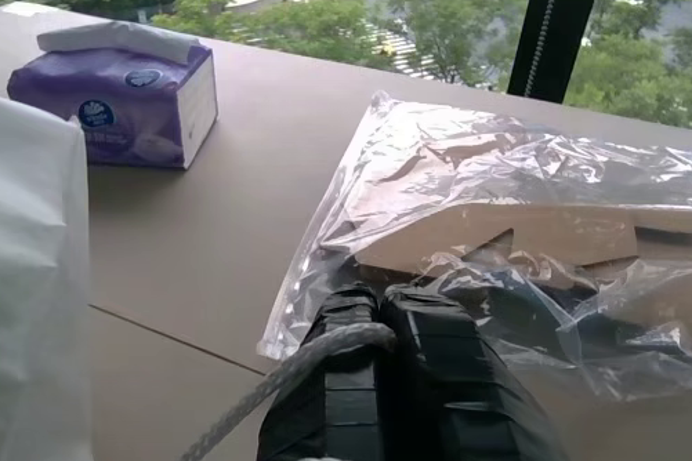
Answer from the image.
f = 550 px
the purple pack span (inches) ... 5.3
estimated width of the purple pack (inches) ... 3.8
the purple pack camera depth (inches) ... 13.7
